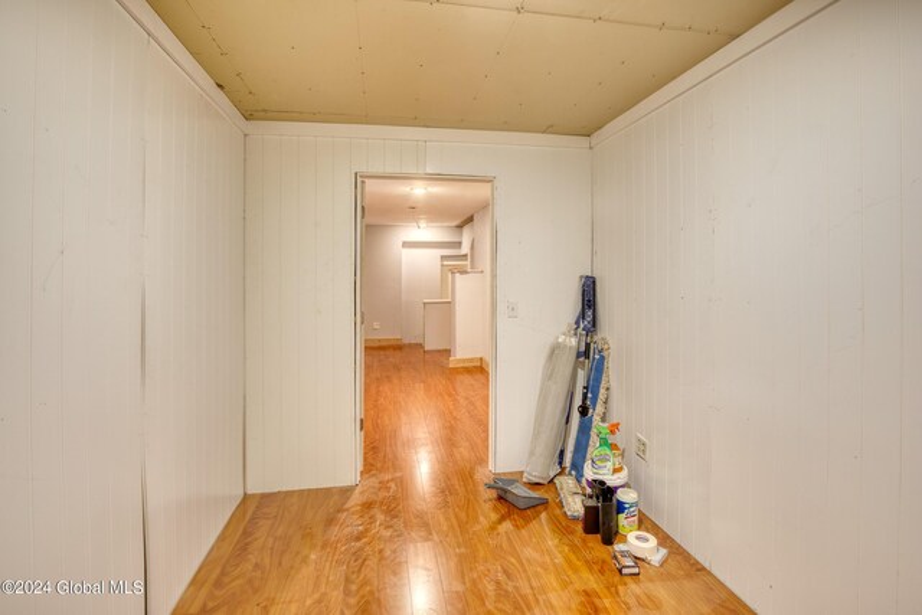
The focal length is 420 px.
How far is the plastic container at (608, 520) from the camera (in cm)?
218.6
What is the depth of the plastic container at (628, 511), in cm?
225.4
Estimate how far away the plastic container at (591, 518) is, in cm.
227.1
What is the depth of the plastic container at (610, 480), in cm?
233.2
